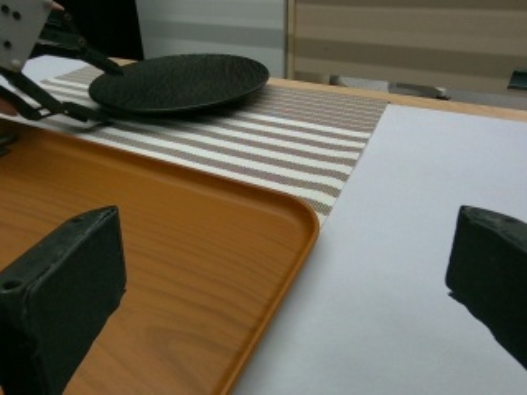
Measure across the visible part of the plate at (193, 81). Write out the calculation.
Physical size ≈ 20.5 cm
Edges: (89, 92), (269, 74)
Apparent size = sqrt((269 - 89)^2 + (92 - 74)^2) = 181 px
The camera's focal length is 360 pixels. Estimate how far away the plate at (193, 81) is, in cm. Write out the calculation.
Depth = focal length * physical size / apparent size = 360 * 20.5 / 181 = 40.8 cm
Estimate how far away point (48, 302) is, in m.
0.060
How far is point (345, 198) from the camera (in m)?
0.253
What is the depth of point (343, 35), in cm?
134.3
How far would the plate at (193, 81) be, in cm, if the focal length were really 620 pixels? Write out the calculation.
Depth = focal length * physical size / apparent size = 620 * 20.5 / 181 = 70.2 cm
